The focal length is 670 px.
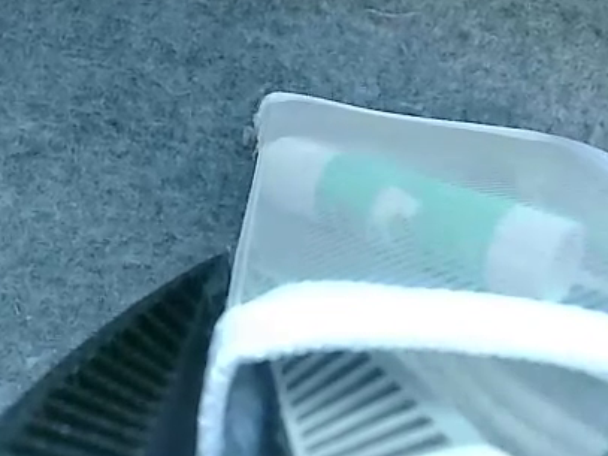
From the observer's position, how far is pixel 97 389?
0.098m

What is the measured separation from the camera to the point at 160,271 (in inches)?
11.09

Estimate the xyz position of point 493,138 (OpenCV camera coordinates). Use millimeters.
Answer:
(76, -36, 278)

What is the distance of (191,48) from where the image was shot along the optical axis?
0.273 metres

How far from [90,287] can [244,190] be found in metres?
0.076

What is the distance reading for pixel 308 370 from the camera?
0.107 metres

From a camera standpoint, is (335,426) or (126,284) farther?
(126,284)

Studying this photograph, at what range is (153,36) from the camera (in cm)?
27.1

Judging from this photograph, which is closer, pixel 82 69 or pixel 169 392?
pixel 169 392

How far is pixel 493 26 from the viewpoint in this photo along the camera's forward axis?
0.281 meters

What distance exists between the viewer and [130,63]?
0.892 feet

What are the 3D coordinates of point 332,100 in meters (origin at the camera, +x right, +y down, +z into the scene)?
(0.012, -0.052, 0.277)

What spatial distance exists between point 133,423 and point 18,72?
22.0 centimetres

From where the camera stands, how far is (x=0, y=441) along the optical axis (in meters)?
0.085

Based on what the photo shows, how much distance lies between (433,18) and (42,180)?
17.6cm

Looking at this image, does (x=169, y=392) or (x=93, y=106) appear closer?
(x=169, y=392)

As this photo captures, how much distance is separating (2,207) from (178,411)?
0.206 m

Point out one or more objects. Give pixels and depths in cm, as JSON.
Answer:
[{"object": "grey table", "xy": [0, 41], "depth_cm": 26.7}]
